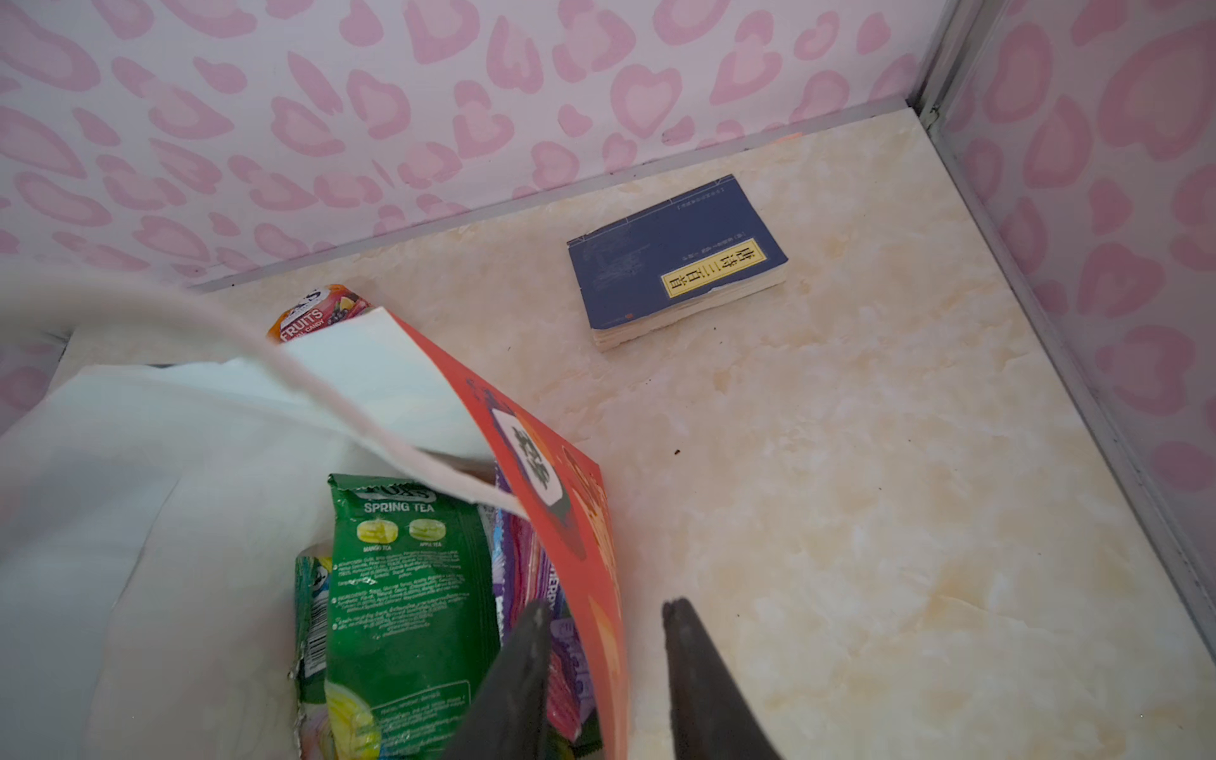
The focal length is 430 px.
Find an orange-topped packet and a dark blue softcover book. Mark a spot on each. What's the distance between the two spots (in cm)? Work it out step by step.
Orange-topped packet: at (331, 304), depth ≈ 46.2 cm
Dark blue softcover book: at (698, 244), depth ≈ 41.3 cm
Offset in the image plane ≈ 39.1 cm
Depth offset = 46.2 − 41.3 = 4.9 cm
Distance = √(offset in the image plane² + depth offset²) = √(39.1² + 4.9²) = 39.4 cm
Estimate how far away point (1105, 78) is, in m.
0.310
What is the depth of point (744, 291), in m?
0.389
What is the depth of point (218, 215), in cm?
51.6
